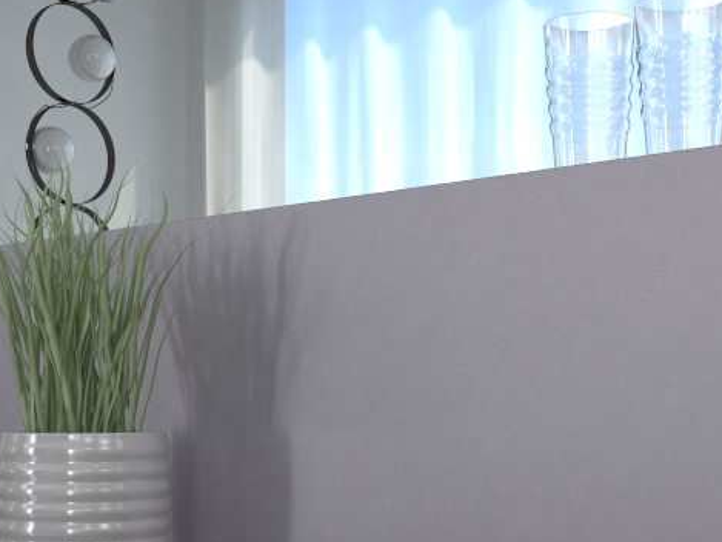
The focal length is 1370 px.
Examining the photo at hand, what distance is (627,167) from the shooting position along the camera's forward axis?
3.26ft

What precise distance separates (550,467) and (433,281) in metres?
0.18

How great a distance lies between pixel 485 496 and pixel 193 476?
34cm

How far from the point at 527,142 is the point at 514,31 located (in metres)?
0.41

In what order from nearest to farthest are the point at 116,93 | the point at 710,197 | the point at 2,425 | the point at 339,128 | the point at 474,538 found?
the point at 710,197 < the point at 474,538 < the point at 2,425 < the point at 339,128 < the point at 116,93

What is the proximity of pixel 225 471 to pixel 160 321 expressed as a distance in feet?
0.56

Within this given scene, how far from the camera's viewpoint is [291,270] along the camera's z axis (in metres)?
1.21

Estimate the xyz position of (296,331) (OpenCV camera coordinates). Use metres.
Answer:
(-0.06, 0.05, 1.20)

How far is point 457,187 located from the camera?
1094 mm

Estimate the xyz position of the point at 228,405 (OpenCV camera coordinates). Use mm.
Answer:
(-122, 124, 1251)

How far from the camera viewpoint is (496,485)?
1046 mm

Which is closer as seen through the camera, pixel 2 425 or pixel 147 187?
pixel 2 425

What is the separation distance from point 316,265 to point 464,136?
365 centimetres

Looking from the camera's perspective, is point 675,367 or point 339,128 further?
point 339,128

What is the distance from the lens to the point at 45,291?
3.71 ft

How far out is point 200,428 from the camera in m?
1.27

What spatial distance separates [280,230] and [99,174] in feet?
14.6

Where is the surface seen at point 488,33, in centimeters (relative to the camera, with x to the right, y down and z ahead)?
(44, -82, 480)

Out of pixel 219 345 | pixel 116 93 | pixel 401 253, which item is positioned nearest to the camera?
pixel 401 253

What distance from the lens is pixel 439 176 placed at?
4.92m

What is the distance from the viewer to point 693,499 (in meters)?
0.94

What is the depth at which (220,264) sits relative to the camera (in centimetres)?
127

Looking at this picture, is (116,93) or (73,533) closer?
(73,533)
